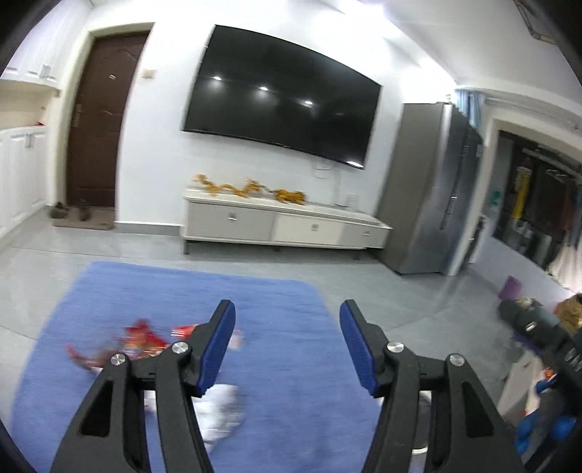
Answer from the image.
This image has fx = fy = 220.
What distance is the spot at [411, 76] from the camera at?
1.63m.
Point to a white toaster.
I can't find the white toaster in this picture.
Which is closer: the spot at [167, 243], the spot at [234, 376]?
The spot at [234, 376].
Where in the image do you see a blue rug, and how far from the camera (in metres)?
[276, 320], 0.42m
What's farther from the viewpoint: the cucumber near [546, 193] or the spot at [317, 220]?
I don't see any cucumber in this image.
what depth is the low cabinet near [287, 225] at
1.60m.
